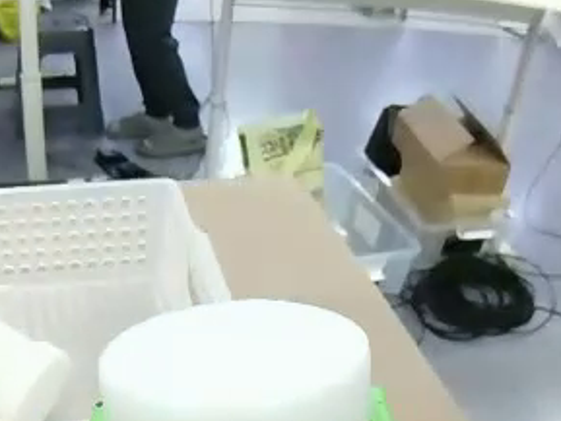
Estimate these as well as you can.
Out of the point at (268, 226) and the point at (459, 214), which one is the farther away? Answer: The point at (459, 214) is the farther one.
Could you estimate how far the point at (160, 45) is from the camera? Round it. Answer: It's 2.3 m away.
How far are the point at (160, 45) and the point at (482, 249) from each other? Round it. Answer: Close to 1.2 m.
